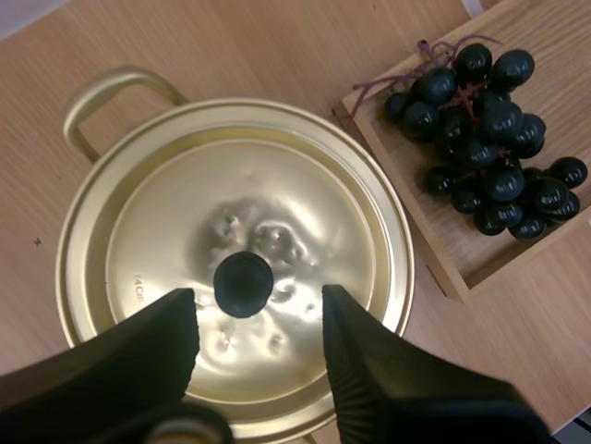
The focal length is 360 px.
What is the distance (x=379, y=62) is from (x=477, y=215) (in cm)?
12.7

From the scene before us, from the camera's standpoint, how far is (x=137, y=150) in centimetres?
16.2

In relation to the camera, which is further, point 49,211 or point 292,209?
point 49,211

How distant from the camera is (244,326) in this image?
173 millimetres

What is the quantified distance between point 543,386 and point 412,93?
24.7 centimetres

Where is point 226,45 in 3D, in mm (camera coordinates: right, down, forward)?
(-51, -118, 240)

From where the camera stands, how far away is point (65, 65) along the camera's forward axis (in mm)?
228

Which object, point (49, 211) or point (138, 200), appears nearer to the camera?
point (138, 200)

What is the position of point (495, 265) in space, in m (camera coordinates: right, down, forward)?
(0.137, 0.032, 0.253)

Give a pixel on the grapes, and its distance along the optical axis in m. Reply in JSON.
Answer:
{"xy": [489, 129], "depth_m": 0.195}

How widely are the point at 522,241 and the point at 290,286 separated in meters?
0.188

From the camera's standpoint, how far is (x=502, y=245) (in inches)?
10.31

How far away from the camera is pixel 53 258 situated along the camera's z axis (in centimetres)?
23.2

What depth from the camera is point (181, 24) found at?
236mm

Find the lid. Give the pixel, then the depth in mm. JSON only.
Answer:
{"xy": [185, 203], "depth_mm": 171}

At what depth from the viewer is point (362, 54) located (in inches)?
9.91

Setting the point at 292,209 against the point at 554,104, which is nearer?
the point at 292,209

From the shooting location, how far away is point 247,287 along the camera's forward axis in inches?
5.78

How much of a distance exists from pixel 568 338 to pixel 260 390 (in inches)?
9.84
